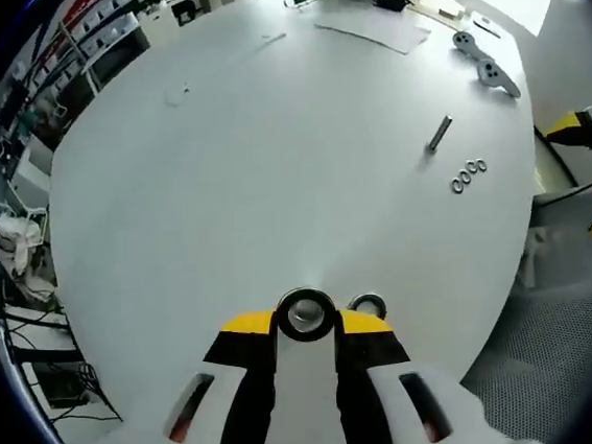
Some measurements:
The distance between the lens and the white table at column 267, row 147 is 0.255 meters.
A string stretched from the steel washer at column 304, row 296 to the paper sheet at column 372, row 32 would measure 0.547 meters.
Measured from the camera, the steel washer at column 304, row 296 is 0.129 meters away.
Seen from the camera, the point at column 385, row 246 lies at a depth of 0.202 meters.
